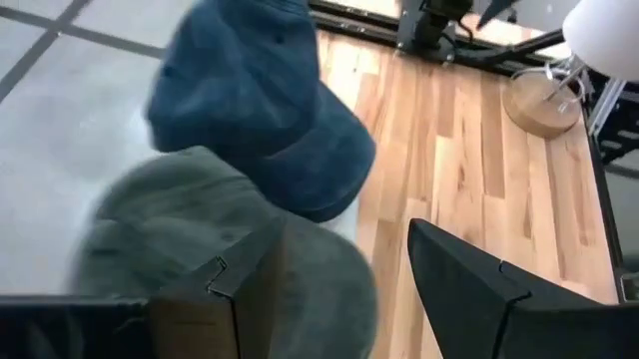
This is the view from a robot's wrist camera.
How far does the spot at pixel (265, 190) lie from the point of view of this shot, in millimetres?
305 mm

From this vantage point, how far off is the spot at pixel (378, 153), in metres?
0.582 m

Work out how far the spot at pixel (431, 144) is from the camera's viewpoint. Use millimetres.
603 mm

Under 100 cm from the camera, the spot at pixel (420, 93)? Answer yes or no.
Yes

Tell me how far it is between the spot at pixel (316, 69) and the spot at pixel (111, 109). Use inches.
61.5 in

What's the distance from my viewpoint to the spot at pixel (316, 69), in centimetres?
30.2 cm

